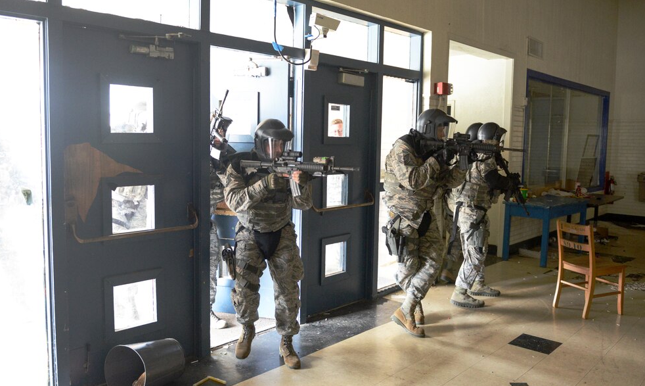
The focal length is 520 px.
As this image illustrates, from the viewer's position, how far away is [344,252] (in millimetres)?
4949

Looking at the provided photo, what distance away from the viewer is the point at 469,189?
5.18 m

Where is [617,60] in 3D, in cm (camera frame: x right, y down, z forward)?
(609, -274, 1096)

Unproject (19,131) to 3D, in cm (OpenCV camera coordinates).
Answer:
(-167, -34, 285)

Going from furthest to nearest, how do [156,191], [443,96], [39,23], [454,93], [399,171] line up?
[454,93]
[443,96]
[399,171]
[156,191]
[39,23]

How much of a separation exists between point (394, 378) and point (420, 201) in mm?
1478

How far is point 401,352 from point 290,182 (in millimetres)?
1565

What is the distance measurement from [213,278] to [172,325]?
2.43ft

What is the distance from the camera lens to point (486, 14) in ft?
21.2

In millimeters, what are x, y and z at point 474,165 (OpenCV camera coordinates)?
(1499, -272, 5204)

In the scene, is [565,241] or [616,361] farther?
[565,241]

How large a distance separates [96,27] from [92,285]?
1.52m

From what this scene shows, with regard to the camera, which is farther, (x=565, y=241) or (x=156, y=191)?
(x=565, y=241)

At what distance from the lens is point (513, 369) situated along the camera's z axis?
144 inches

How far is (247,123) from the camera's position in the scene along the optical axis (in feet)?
14.8

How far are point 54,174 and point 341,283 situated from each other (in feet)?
9.20

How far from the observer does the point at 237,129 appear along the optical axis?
456 centimetres

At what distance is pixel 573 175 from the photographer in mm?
9574

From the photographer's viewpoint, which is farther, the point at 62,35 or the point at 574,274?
the point at 574,274

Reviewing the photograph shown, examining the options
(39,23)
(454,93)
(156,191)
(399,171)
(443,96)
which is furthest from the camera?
(454,93)

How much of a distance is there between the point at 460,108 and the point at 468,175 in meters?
2.69

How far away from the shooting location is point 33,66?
2.86m

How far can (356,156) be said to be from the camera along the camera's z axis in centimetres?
495
